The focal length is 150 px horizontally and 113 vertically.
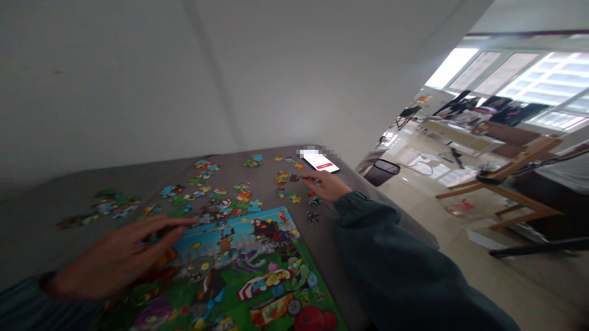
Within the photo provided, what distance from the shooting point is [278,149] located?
0.538 metres

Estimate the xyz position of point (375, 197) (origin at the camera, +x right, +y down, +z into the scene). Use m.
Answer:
(0.207, 0.113, 0.400)

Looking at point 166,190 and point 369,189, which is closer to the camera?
point 166,190

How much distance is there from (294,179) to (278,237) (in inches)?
7.26

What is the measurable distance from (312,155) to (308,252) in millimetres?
356

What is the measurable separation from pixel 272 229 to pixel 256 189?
0.126m

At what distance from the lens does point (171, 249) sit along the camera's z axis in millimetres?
232

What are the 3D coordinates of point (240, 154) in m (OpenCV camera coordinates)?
(-0.184, -0.050, 0.461)

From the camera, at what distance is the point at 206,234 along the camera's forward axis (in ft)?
0.851

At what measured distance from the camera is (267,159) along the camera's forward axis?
0.464 meters

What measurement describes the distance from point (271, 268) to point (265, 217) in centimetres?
10.7

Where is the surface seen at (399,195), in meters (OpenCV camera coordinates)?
(1.139, 0.439, 1.665)

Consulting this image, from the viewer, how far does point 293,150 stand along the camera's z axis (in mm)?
543

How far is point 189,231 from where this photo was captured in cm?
25.7

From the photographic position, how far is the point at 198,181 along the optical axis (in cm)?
34.9

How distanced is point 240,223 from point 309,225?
138 millimetres

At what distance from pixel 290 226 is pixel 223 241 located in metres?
0.121

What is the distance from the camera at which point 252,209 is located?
1.037 ft

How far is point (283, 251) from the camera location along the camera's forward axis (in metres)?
0.256
